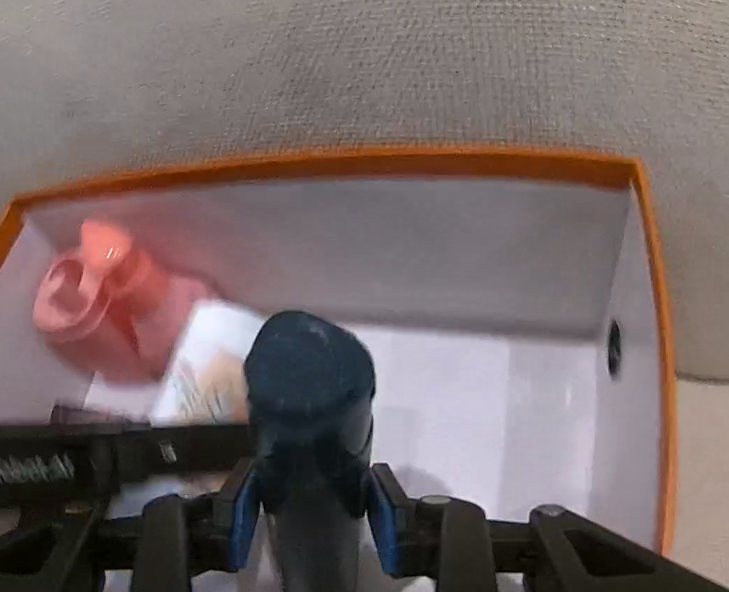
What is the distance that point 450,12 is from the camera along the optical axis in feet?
0.46

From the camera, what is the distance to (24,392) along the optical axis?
241 mm

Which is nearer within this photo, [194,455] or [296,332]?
[296,332]

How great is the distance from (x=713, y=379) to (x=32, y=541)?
0.27 meters

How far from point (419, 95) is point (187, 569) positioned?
0.15 meters

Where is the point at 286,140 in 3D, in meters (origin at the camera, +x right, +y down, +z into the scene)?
(-0.028, -0.057, 0.187)

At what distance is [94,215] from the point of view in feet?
0.69

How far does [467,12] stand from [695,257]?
0.381ft

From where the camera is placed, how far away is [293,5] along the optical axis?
0.496 feet

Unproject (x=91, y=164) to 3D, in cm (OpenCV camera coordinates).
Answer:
(-12.6, -6.4, 21.8)

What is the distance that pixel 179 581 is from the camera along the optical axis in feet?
0.20

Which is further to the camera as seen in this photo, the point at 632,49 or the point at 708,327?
the point at 708,327

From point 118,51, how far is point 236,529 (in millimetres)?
180

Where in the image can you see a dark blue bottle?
(311, 382)

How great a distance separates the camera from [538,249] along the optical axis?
0.586 feet

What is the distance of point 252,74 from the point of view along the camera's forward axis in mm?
172

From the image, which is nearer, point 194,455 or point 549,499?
point 194,455

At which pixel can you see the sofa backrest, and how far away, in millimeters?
(395,31), 149 millimeters

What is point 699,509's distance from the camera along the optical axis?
0.572 ft
